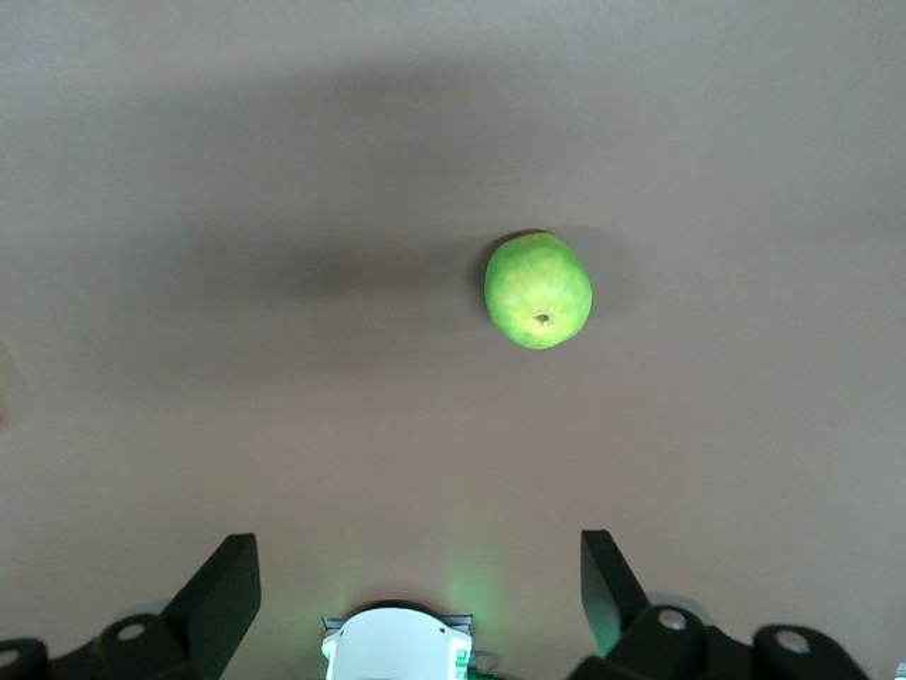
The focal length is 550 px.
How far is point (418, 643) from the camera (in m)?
0.62
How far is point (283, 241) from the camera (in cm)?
42.4
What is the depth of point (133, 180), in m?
0.40
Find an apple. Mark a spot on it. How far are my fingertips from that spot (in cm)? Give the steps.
Where the fingertips would meet: pixel (420, 541), depth ≈ 16.4 cm
Apple: pixel (538, 289), depth ≈ 37.1 cm
Forward = object depth − fingertip depth = 37.1 − 16.4 = 20.7 cm
Right of the fingertips ≈ 6.7 cm
Down from the fingertips ≈ -9.5 cm
Distance = √(forward² + right² + down²) = √(20.7² + 6.7² + (-9.5)²) = 23.7 cm
